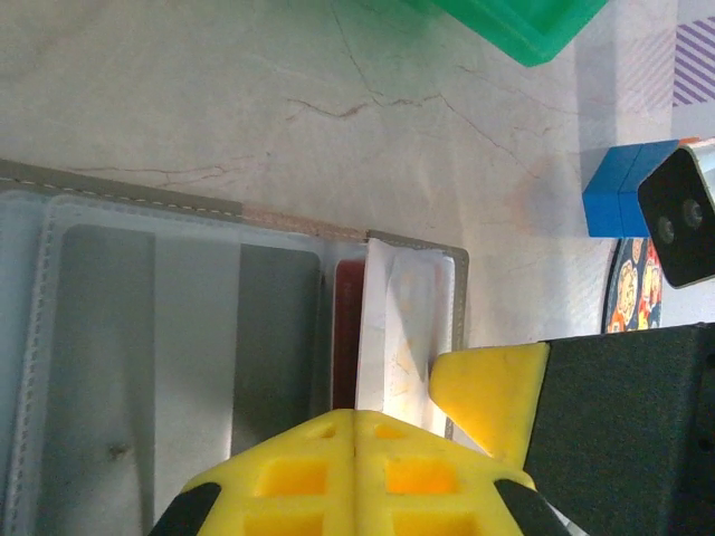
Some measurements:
Q: in the gripper frame, how should the end effector translate to align with the reddish credit card?
Answer:
0.0 inches left and 0.7 inches up to line up with the reddish credit card.
